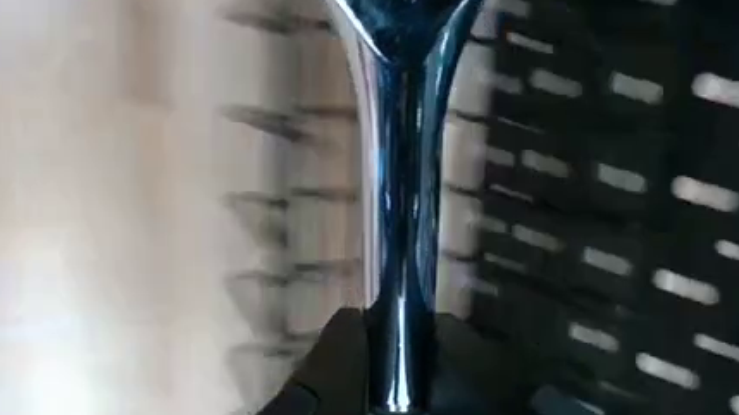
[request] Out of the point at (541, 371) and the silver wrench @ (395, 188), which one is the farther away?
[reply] The point at (541, 371).
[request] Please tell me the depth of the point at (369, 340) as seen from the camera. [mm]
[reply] 91 millimetres.
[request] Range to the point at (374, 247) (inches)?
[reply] 3.6 inches.
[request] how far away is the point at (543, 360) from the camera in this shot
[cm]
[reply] 17.1 centimetres.
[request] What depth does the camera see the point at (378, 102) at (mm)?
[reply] 85 millimetres.
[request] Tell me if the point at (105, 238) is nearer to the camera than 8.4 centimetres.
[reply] No.
